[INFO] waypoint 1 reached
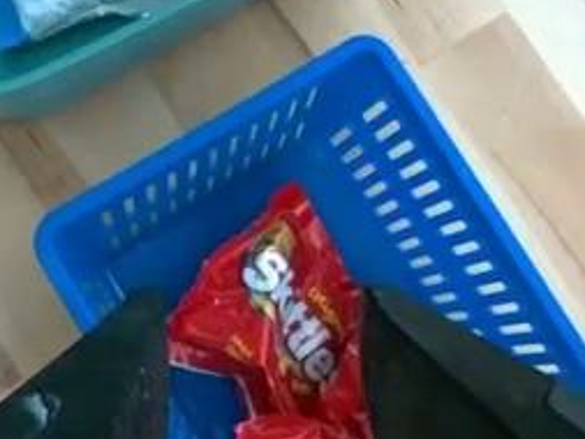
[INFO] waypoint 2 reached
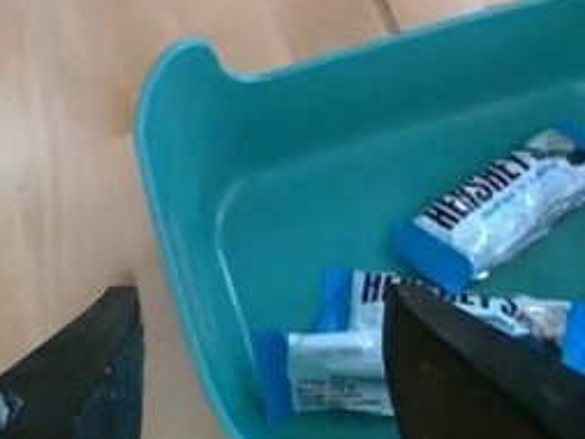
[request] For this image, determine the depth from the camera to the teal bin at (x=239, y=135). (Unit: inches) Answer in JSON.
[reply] {"result_in": 10.6}
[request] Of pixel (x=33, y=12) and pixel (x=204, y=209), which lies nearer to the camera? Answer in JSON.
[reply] {"result": "pixel (x=204, y=209)"}
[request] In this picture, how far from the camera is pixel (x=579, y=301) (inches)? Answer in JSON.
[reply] {"result_in": 10.8}
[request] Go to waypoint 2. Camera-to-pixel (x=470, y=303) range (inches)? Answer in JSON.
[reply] {"result_in": 9.9}
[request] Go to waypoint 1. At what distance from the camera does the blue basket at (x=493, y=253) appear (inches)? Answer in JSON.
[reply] {"result_in": 8.7}
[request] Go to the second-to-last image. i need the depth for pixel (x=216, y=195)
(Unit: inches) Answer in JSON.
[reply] {"result_in": 9.9}
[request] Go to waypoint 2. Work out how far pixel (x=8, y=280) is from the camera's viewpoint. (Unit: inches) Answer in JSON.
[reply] {"result_in": 10.9}
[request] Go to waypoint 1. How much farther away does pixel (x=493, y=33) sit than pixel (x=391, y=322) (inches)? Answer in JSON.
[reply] {"result_in": 7.6}
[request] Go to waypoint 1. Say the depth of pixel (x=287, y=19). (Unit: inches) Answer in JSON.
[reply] {"result_in": 10.7}
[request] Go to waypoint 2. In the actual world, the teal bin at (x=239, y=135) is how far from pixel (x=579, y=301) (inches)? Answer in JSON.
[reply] {"result_in": 5.2}
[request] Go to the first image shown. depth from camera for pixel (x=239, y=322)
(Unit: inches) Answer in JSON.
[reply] {"result_in": 8.9}
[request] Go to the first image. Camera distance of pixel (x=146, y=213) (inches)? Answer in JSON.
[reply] {"result_in": 8.8}
